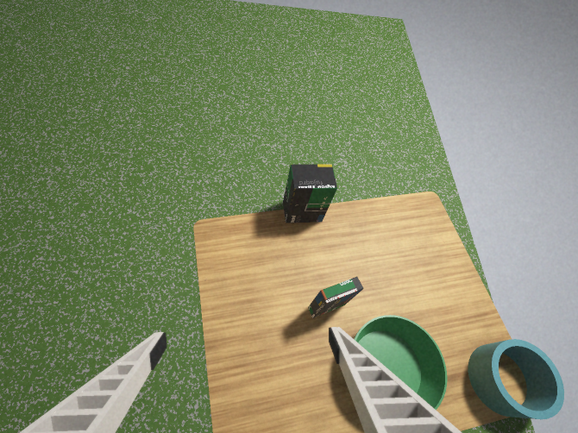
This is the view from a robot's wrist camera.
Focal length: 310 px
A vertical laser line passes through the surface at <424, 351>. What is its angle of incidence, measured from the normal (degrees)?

70°

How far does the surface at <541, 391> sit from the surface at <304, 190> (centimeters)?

42 centimeters

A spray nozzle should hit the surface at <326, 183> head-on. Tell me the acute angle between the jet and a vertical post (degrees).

1°

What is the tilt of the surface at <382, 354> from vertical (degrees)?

90°

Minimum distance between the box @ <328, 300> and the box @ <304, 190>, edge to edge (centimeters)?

13 centimeters

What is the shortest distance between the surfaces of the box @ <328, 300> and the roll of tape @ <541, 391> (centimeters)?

19 centimeters

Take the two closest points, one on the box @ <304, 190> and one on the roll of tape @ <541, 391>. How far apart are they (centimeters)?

30 centimeters

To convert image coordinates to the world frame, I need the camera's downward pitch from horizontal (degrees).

59°

